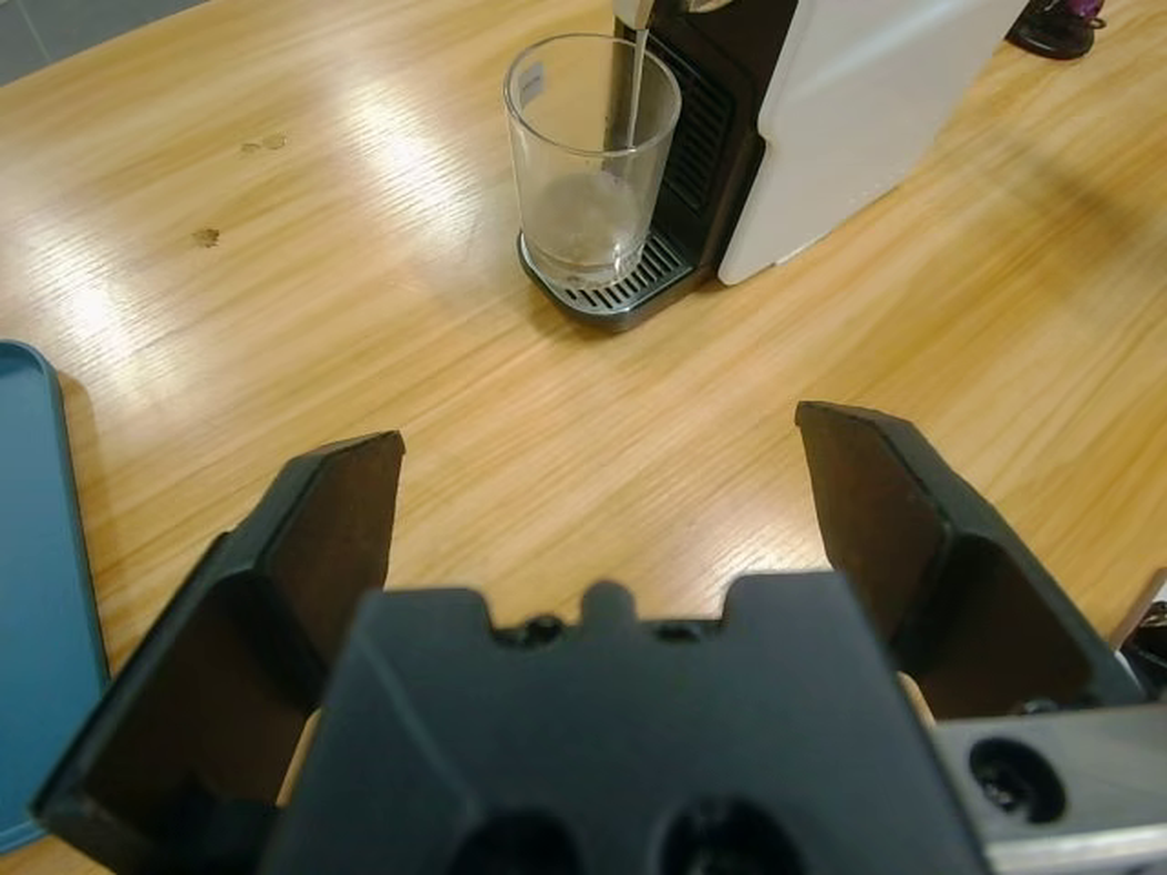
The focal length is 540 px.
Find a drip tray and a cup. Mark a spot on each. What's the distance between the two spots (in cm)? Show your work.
Drip tray: at (626, 301), depth ≈ 28.7 cm
Cup: at (589, 132), depth ≈ 27.7 cm
Difference in the image plane ≈ 8.6 cm
Depth difference = 28.7 − 27.7 = 1.0 cm
Total distance = √(difference in the image plane² + depth difference²) = √(8.6² + 1.0²) = 8.7 cm
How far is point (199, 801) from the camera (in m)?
0.063
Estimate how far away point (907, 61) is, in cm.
23.6
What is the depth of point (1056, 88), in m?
0.428
